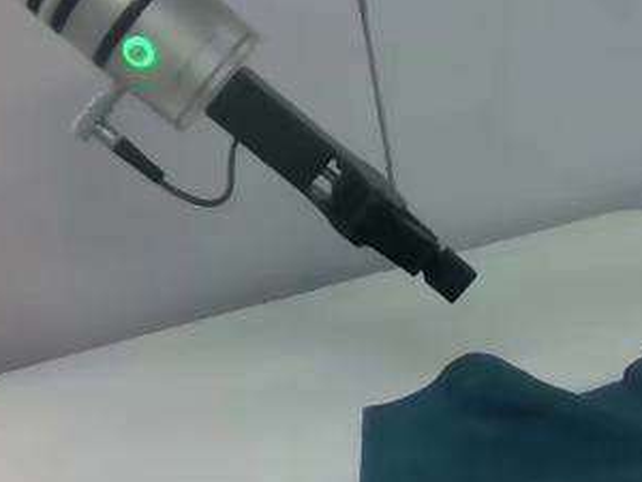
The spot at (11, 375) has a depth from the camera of 83.1 centimeters.
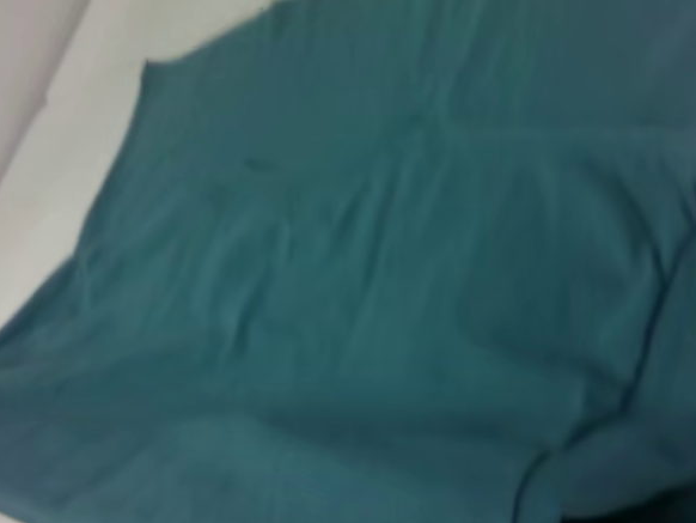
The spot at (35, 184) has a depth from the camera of 81.1 centimeters.
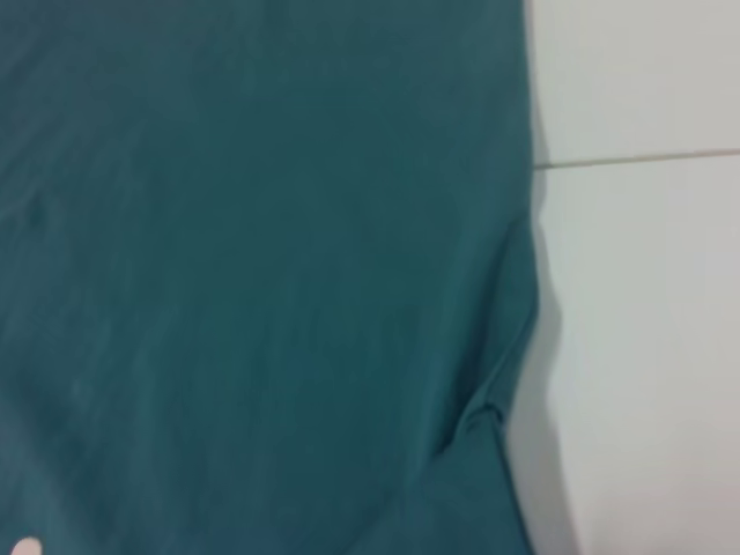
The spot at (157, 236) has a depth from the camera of 32.0 centimeters.
